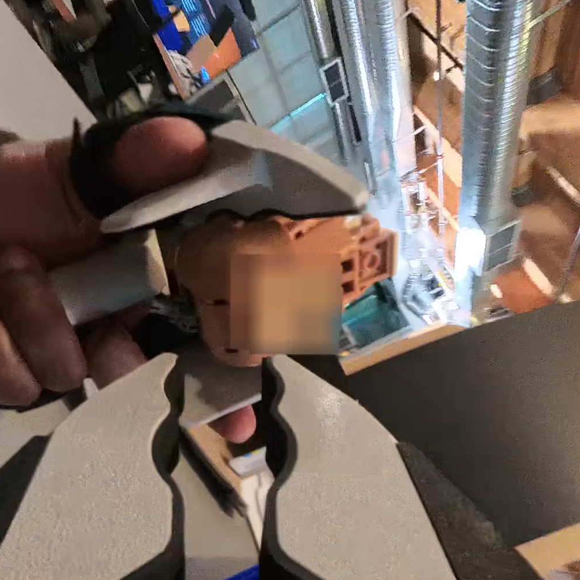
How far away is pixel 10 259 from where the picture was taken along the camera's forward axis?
0.160 meters

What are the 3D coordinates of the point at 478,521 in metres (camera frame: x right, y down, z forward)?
(0.031, 0.040, 0.077)

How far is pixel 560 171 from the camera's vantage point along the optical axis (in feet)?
13.455

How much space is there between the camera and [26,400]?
0.156 m

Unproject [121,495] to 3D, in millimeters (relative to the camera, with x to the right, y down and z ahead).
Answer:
(-29, 36, 72)

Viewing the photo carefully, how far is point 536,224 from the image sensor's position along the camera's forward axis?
17.320 feet

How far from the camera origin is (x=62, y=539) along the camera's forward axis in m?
0.062

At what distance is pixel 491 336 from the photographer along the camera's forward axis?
0.733 m

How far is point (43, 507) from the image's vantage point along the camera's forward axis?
67mm

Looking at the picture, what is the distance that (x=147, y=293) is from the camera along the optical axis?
185 mm

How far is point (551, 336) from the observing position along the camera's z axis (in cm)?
75.5
